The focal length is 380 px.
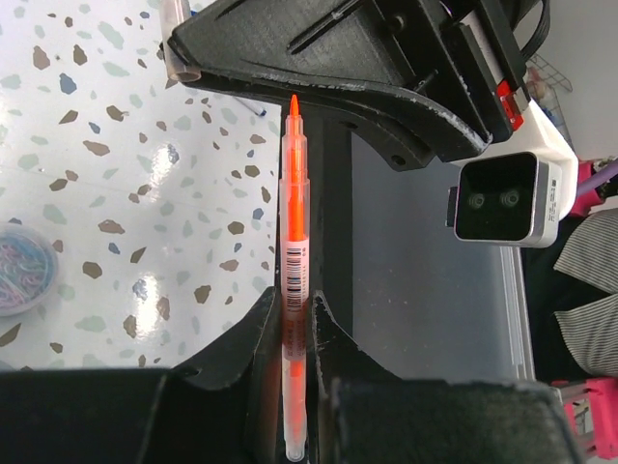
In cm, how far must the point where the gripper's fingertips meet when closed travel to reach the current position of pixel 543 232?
11.6

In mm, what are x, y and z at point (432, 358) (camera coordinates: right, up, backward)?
(170, -179, -546)

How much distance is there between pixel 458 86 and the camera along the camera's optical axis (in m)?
0.145

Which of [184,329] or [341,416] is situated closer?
[341,416]

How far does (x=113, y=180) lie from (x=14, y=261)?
0.110 m

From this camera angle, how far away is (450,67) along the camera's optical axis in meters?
0.142

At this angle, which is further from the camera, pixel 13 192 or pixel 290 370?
pixel 13 192

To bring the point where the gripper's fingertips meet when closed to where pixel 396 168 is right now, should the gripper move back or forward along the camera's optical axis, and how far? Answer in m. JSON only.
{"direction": "forward", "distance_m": 0.045}

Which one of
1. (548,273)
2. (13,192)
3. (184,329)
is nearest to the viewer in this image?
(13,192)

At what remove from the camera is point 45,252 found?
0.254 meters

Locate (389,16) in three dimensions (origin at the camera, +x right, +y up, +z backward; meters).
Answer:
(0.028, 0.082, -0.141)

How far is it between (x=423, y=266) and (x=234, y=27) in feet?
1.667

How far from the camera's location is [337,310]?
455mm

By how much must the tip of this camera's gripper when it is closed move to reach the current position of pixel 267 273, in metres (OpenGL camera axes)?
(-0.044, -0.017, -0.266)

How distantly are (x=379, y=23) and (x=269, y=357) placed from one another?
12.6cm

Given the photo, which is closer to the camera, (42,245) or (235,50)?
(235,50)

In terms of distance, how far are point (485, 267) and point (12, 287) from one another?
673mm

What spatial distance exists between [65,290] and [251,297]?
0.167 m

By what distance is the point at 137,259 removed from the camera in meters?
0.335

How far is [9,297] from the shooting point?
246 mm

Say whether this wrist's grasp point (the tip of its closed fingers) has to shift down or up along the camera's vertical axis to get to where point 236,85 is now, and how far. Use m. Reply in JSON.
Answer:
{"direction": "up", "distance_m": 0.075}

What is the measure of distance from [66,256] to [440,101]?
0.992 feet

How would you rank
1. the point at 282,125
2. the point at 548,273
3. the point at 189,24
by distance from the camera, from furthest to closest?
the point at 548,273, the point at 282,125, the point at 189,24

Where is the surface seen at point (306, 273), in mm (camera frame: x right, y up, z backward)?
(-3, -13, -132)

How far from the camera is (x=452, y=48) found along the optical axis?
0.460ft

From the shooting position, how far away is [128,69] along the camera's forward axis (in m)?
0.362

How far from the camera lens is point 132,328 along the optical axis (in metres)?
0.322
